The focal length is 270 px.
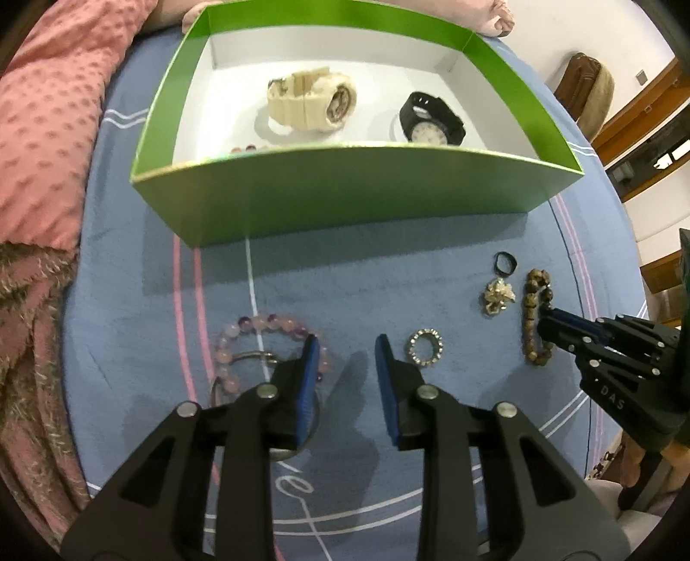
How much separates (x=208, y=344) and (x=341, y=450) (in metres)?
0.093

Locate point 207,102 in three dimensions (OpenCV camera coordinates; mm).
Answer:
(-113, -142, 163)

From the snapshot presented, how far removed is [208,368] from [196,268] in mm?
56

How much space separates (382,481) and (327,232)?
15.4 cm

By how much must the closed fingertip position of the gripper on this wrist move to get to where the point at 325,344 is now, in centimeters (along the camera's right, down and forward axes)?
(-1.0, 0.2, 0.8)

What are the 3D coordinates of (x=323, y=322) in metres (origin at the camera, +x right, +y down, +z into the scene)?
(-0.011, 0.025, 0.141)

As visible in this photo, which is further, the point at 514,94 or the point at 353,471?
the point at 514,94

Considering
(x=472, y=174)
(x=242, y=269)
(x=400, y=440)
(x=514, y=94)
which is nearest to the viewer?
(x=400, y=440)

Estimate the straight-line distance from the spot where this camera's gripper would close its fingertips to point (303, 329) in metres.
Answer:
0.024

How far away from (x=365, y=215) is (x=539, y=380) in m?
0.187

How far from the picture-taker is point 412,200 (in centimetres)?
14.1

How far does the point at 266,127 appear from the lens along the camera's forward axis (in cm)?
16.6

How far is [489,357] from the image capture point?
0.154 meters

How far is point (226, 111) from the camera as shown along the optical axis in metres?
0.164

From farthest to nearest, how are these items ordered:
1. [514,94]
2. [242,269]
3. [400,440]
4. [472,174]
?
[514,94] → [242,269] → [472,174] → [400,440]

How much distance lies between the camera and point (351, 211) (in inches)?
5.53

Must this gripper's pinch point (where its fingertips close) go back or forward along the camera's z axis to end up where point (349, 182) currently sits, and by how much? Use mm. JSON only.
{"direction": "back", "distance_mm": 20}

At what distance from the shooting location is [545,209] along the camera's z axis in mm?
209

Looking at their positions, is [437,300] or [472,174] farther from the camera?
[437,300]

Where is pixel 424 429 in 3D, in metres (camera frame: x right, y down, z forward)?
(0.023, 0.045, 0.066)

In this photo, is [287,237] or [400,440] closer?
[400,440]

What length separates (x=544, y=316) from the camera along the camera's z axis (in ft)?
0.526

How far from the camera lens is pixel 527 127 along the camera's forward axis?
0.556 feet

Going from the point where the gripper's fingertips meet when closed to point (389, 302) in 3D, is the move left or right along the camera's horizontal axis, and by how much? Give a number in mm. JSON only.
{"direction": "right", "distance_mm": 26}

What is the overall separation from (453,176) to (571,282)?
19.4cm

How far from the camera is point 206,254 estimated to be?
0.452ft

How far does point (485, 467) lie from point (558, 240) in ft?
0.804
